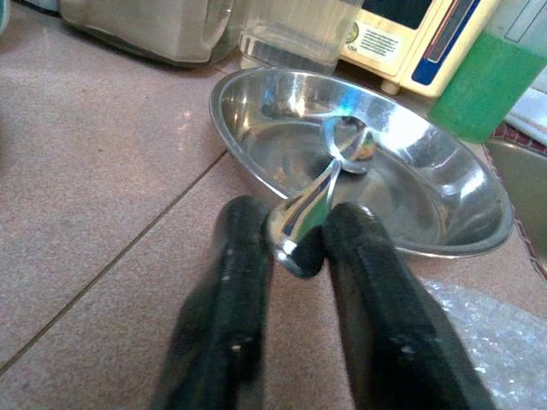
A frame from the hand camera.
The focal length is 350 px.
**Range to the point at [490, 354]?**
I'd estimate 4.8 in.

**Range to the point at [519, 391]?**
I'd estimate 4.5 in.

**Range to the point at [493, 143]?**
I'd estimate 15.2 in.

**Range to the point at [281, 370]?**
I'd estimate 4.3 in.

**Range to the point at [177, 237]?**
I'd estimate 5.4 in.

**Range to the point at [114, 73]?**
I'd estimate 8.6 in.

